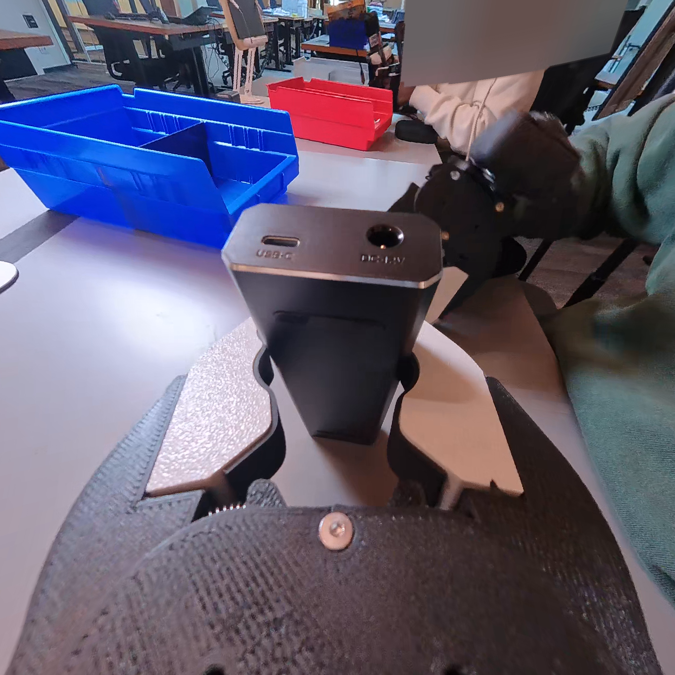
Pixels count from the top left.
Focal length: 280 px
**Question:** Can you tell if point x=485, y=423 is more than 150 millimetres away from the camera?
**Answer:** No

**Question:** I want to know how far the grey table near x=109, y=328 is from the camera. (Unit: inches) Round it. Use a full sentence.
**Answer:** The depth of the grey table near x=109, y=328 is 10 inches.

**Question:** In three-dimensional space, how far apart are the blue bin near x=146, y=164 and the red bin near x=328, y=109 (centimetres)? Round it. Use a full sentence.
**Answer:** The distance of the blue bin near x=146, y=164 from the red bin near x=328, y=109 is about 59 centimetres.

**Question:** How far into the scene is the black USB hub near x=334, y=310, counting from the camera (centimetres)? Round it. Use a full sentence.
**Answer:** From where the picture was taken, the black USB hub near x=334, y=310 is about 7 centimetres away.

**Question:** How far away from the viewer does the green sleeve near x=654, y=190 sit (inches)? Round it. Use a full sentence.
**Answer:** From the lens, the green sleeve near x=654, y=190 is about 11 inches away.

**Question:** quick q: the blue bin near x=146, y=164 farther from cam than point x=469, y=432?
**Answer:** Yes

